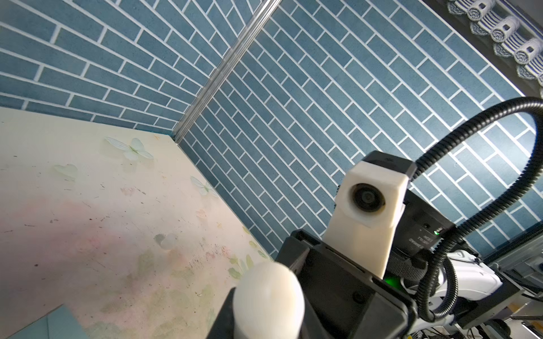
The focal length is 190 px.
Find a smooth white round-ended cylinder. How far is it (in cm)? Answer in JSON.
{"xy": [280, 297], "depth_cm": 6.6}
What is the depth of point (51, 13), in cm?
32.7
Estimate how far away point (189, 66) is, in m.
0.60
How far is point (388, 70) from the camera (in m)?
0.58
